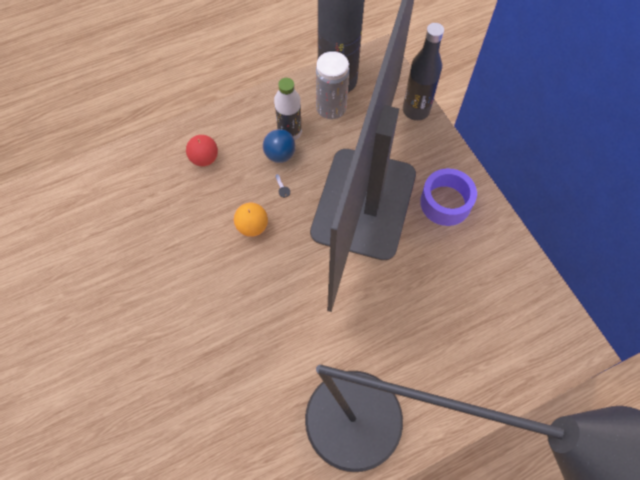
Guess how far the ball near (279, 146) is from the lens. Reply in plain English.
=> It's about 117.3 centimetres away.
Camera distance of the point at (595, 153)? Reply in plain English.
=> Depth: 138.2 centimetres.
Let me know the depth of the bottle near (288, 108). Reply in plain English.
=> Approximately 115.3 centimetres.
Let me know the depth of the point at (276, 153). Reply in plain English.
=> It's about 117.8 centimetres away.
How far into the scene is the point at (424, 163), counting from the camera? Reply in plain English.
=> Around 122.9 centimetres.
